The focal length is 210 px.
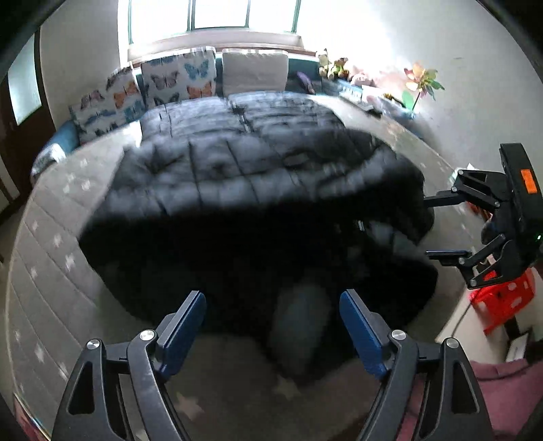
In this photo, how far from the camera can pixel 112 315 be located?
16.9cm

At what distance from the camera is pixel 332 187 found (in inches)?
8.52

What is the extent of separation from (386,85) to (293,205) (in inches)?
106.37

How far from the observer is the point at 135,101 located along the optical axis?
54.61 inches

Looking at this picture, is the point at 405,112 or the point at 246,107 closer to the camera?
the point at 246,107

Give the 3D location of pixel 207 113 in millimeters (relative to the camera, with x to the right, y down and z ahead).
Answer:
(-145, -269, 389)

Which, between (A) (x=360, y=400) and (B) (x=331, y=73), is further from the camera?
(B) (x=331, y=73)

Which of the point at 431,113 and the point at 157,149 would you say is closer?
the point at 157,149

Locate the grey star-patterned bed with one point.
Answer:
[51,237]

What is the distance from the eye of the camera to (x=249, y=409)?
0.458ft

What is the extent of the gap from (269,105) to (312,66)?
2.810 metres

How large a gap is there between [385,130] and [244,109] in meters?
0.464

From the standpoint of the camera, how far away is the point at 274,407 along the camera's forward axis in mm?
143

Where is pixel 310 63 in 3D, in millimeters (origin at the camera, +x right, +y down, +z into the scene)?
(540, -2419, 2163)

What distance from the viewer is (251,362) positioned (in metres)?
0.169

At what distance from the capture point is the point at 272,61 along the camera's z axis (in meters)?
1.832

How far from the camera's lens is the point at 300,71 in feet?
7.216

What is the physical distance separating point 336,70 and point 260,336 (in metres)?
3.169
